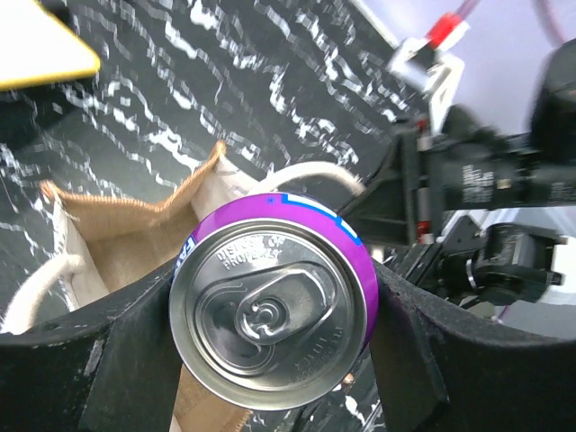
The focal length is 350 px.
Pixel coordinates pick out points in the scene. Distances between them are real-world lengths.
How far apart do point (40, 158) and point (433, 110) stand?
371mm

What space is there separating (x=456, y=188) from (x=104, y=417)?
26.0 centimetres

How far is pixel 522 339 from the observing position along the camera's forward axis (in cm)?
6.4

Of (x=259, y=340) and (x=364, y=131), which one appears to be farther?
(x=364, y=131)

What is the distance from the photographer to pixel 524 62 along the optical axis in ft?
1.682

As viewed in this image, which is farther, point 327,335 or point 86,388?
point 327,335

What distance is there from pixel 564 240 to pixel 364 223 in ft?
0.770

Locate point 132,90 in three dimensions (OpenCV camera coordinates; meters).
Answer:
(-0.172, -0.148, 0.406)

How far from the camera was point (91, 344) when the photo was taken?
6.8 cm

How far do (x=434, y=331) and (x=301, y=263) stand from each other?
0.039m

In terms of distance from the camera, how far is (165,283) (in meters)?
0.110

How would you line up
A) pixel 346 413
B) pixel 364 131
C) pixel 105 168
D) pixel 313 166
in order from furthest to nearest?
pixel 364 131 > pixel 346 413 > pixel 105 168 > pixel 313 166

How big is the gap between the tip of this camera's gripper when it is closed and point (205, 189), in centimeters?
18.6

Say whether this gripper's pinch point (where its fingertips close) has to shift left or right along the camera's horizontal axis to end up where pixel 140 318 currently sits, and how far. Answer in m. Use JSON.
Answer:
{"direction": "left", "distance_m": 0.035}

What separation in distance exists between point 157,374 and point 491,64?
2.088ft

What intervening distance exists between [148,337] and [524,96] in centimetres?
64.8

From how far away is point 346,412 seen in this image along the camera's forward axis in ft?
1.345

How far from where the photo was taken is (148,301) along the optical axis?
0.097 metres

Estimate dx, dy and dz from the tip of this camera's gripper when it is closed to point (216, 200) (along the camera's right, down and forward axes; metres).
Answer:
(-0.057, -0.035, 0.171)

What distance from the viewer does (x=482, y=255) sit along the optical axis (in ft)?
1.327

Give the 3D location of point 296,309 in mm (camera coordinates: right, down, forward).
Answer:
(4, 26, 101)

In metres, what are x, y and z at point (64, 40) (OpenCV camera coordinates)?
(-0.220, -0.180, 0.353)

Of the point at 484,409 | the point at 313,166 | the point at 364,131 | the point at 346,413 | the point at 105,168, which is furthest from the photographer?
the point at 364,131

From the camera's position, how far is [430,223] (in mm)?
273

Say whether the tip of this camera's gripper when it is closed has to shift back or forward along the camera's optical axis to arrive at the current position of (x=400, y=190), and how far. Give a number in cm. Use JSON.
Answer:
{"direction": "forward", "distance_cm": 12.7}

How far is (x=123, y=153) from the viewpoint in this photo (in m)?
0.386

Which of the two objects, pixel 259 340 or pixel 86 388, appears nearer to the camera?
pixel 86 388
